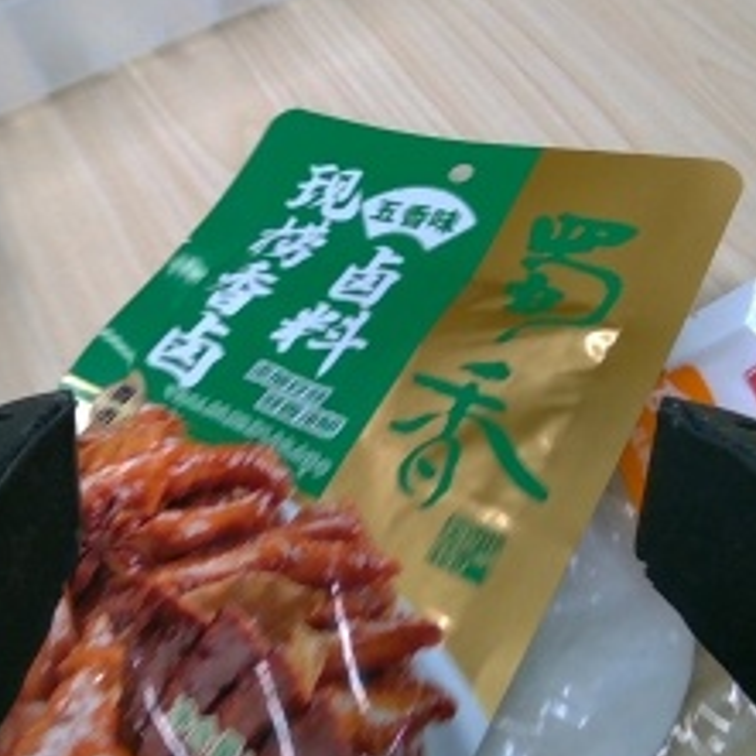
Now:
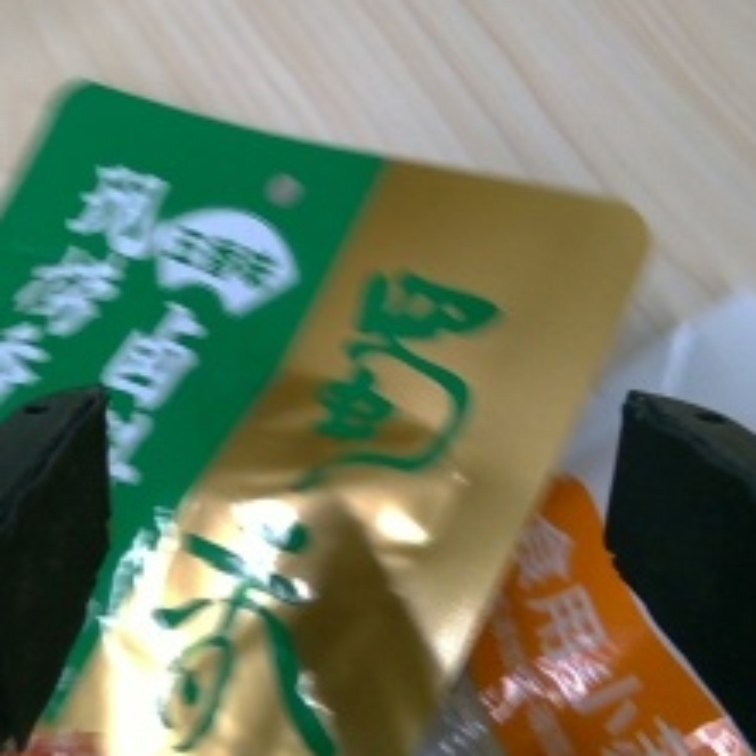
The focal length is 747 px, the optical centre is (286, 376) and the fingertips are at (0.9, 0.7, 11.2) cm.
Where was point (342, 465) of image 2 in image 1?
[529, 327]
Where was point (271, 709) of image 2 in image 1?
[492, 475]
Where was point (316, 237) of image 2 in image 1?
[493, 198]
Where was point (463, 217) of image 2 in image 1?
[606, 179]
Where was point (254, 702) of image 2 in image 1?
[478, 472]
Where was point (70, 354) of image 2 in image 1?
[301, 279]
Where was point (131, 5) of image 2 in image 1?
[324, 67]
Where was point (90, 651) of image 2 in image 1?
[347, 450]
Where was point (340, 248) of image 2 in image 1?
[514, 203]
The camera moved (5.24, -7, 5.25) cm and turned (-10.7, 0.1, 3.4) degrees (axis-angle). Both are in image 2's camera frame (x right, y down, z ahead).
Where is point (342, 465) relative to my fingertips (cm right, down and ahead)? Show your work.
Match in image 1: (529, 327)
Lens distortion: small
Corrected for the turn = (529, 327) rotated by (10.7, -0.1, -3.4) degrees = (528, 169)
Parallax in y = 169 - 465 = -296 px
Pixels from centre = 169 - 376 = -207 px
Depth = (focal length * move down - pixels from centre * move ahead) / parallax = (747 * (-7) - (-207) * 5.25) / (-296) = (-5229 - (-1086.75)) / (-296) = -4142.25 / (-296) = 14.0 cm
Right of the camera = (x - centre x) * depth / focal length = (342 - 286) * 14.0 / 747 = 1.0 cm
Down from the camera = (y - centre y) * depth / focal length = (465 - 376) * 14.0 / 747 = 1.7 cm
Offset = (right, down, depth) - fingertips = (1.0, 1.7, 14.0) - (0.9, 0.7, 11.2) = (0.1, 1.0, 2.8) cm
Would closing now pinch that exact spot? no
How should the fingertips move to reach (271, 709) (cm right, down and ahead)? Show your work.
Match in image 1: (492, 475)
Lens distortion: small
Corrected for the turn = (492, 475) rotated by (10.7, -0.1, -3.4) degrees = (491, 323)
Parallax in y = 323 - 709 = -386 px
Pixels from centre = 323 - 376 = -53 px
Depth = (focal length * move down - pixels from centre * move ahead) / parallax = (747 * (-7) - (-53) * 5.25) / (-386) = (-5229 - (-278.25)) / (-386) = -4950.75 / (-386) = 12.8 cm
Right of the camera = (x - centre x) * depth / focal length = (271 - 286) * 12.8 / 747 = -0.3 cm
Down from the camera = (y - centre y) * depth / focal length = (709 - 376) * 12.8 / 747 = 5.7 cm
Offset = (right, down, depth) - fingertips = (-0.3, 5.7, 12.8) - (0.9, 0.7, 11.2) = (-1.2, 5.0, 1.6) cm
Would closing now pinch that exact spot? no
